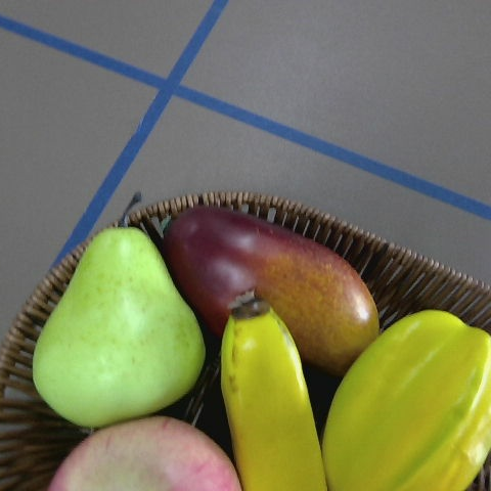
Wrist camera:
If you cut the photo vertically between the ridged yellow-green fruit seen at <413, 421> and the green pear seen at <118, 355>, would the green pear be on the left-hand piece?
yes
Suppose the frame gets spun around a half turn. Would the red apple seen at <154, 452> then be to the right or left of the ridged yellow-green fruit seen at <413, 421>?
right
